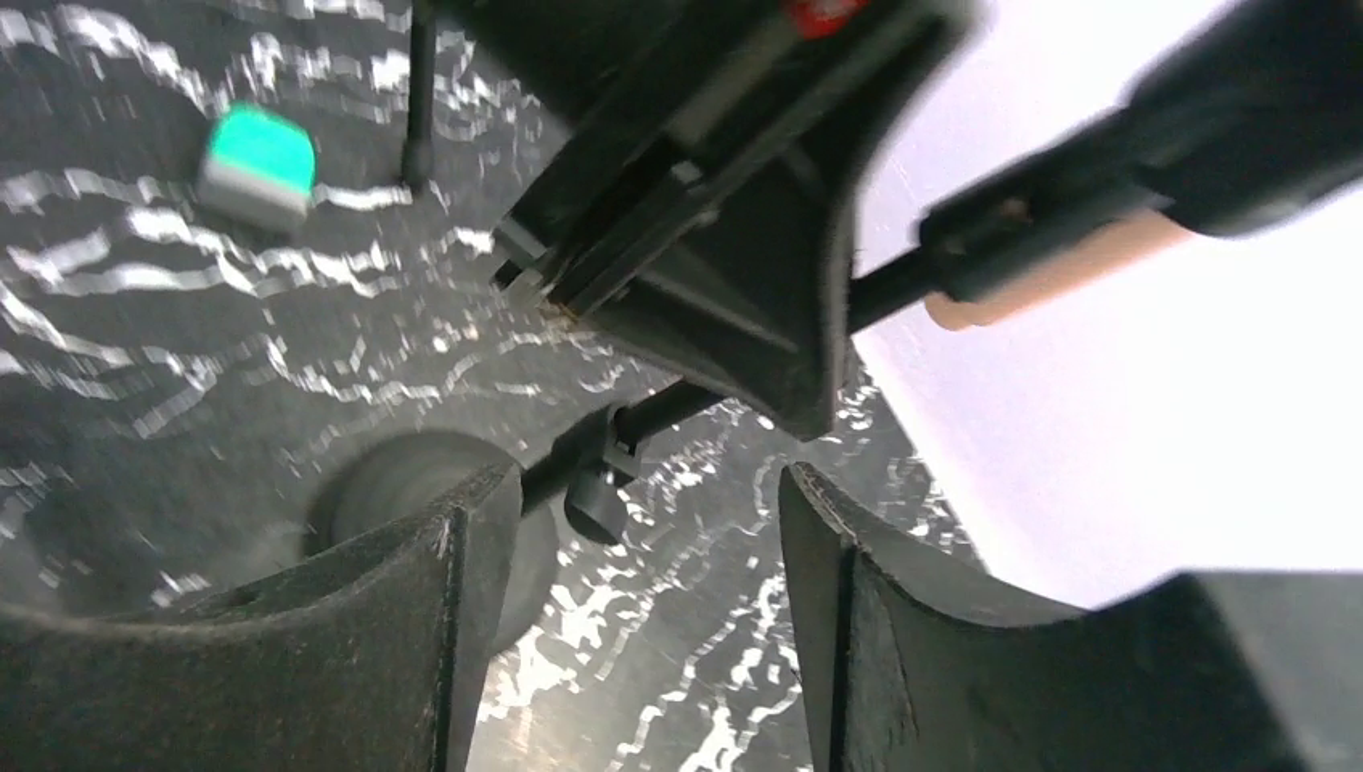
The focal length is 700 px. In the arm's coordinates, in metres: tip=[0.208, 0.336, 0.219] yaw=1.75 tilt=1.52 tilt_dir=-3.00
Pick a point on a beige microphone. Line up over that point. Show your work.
Beige microphone: at (1138, 237)
Spot straight below the gripper: (359, 679)
Gap right in the picture ≈ 0.066 m
Gap up in the picture ≈ 0.038 m
Picture right, in the arm's axes = (cos(yaw), sin(yaw)) = (cos(1.75), sin(1.75)) = (-0.178, 0.984)
Picture up, in the arm's axes = (-sin(yaw), cos(yaw)) = (-0.984, -0.178)
Move = gap right × picture right + gap up × picture up = 0.066 × (-0.178, 0.984) + 0.038 × (-0.984, -0.178) = (-0.049, 0.058) m
Goal = tip + move = (0.208, 0.336) + (-0.049, 0.058) = (0.159, 0.394) m
Distance to move = √((-0.049)² + 0.058²) = 0.076 m
Lined up before moving (within 0.02 m)? 0.076 ≥ 0.02, so no
